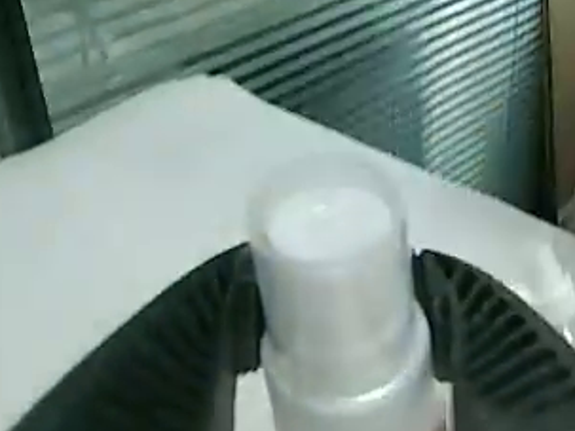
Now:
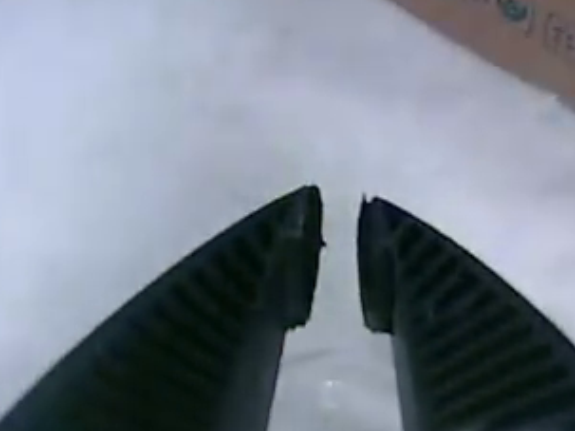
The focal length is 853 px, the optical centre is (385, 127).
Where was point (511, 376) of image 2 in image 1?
on the gripper
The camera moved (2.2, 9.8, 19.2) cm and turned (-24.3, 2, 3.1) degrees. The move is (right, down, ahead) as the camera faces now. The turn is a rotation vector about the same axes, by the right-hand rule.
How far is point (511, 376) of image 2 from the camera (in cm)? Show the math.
Same point in image 1: it moves with the camera, so can't triangulate
Depth by eye ≈ 9.9 cm
